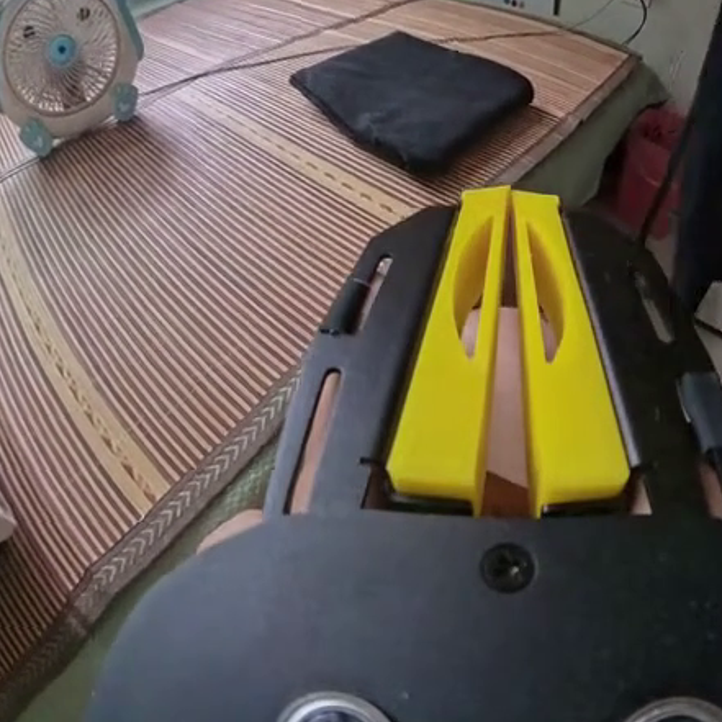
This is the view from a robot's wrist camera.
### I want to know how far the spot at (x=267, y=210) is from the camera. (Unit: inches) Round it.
Roughly 28 inches

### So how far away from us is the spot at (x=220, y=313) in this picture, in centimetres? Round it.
Roughly 63 centimetres

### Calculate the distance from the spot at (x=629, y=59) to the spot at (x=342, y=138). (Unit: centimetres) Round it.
Roughly 96 centimetres

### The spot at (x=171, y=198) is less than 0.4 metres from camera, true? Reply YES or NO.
NO

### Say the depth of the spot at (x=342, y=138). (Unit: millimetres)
Roughly 813 millimetres

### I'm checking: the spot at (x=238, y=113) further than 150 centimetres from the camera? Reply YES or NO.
NO

